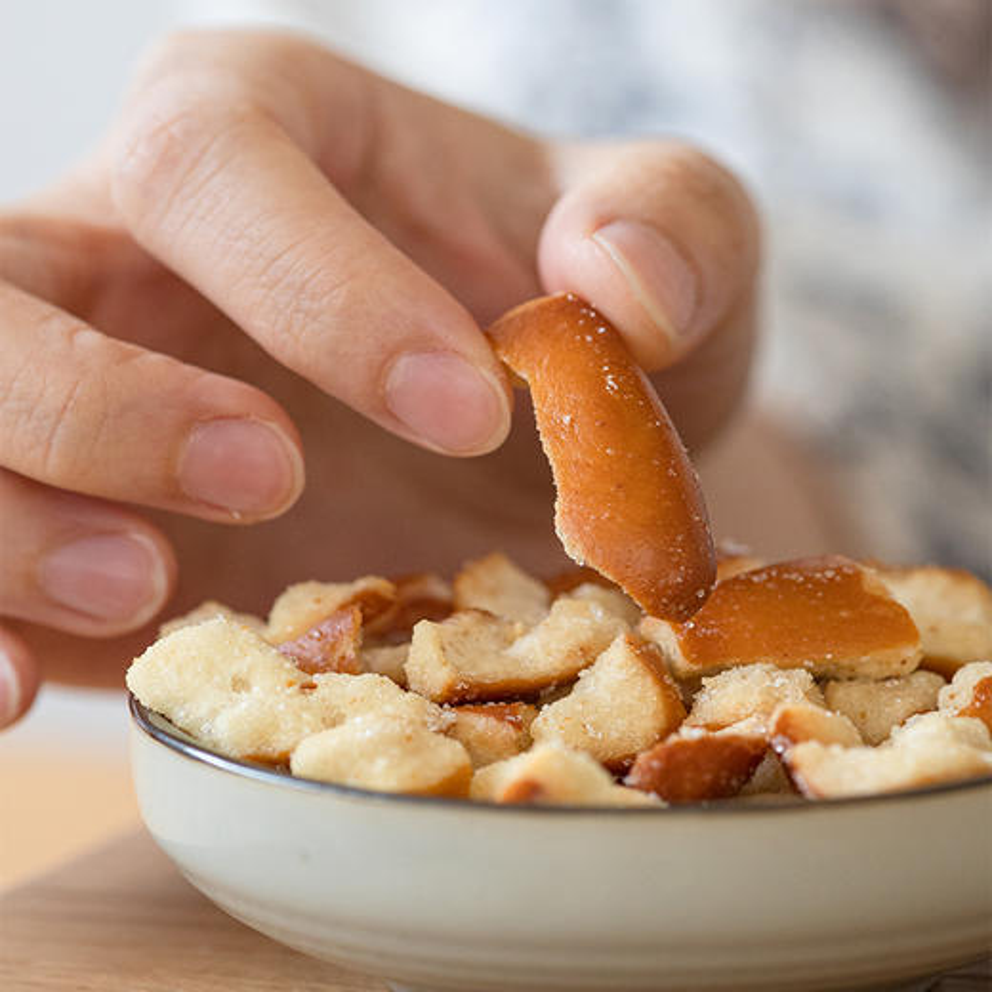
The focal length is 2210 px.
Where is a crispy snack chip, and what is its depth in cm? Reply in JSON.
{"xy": [611, 454], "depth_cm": 24.2}
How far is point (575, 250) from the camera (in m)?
0.288
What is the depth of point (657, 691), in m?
0.231
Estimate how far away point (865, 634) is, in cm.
23.9
